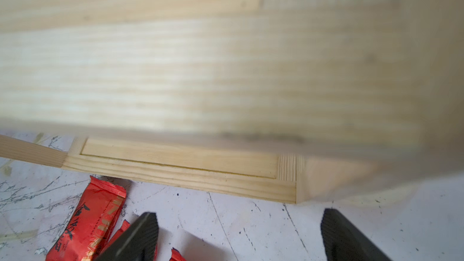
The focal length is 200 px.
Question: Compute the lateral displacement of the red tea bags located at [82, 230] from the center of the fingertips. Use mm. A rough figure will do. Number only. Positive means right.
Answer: -174

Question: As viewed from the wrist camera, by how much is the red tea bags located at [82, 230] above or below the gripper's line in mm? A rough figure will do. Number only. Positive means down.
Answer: +124

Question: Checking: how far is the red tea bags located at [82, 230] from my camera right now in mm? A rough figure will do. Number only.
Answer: 221

